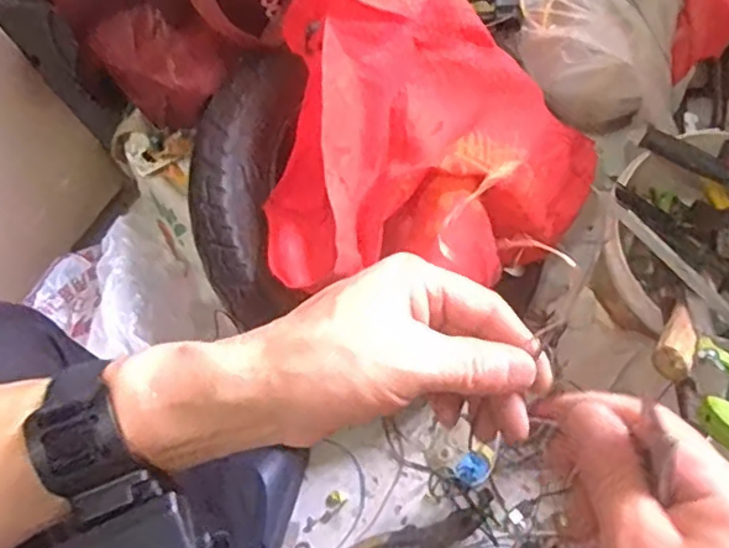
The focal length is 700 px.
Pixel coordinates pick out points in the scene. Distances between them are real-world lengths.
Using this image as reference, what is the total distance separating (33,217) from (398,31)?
44.2 centimetres

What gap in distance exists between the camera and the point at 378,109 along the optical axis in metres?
0.657

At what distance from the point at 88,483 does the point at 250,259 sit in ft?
1.151

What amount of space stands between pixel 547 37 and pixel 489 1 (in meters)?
0.078

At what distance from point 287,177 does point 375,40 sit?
14.7 cm

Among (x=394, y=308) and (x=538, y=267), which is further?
(x=538, y=267)

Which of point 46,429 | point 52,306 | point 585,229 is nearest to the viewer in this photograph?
point 46,429

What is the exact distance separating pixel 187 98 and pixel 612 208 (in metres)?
0.439

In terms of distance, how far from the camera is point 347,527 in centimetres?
76.9

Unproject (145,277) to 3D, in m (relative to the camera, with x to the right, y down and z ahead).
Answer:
(-0.225, 0.003, 0.746)

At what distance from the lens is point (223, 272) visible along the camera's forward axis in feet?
2.135

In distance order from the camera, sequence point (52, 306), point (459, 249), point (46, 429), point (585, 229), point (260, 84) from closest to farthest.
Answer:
1. point (46, 429)
2. point (459, 249)
3. point (260, 84)
4. point (52, 306)
5. point (585, 229)

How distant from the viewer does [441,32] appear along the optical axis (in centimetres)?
67.9

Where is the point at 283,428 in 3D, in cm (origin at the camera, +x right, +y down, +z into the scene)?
(-3.5, 6.8, 31.7)

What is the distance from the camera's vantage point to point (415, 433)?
789mm

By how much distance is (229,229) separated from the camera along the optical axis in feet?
2.113

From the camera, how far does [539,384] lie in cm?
31.6

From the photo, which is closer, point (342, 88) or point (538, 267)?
point (342, 88)

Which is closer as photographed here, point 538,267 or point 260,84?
point 260,84

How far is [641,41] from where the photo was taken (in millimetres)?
781

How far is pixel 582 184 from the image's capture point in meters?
0.700

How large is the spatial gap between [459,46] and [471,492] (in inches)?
18.49

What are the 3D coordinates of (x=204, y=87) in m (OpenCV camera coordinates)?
(-0.160, -0.190, 0.715)
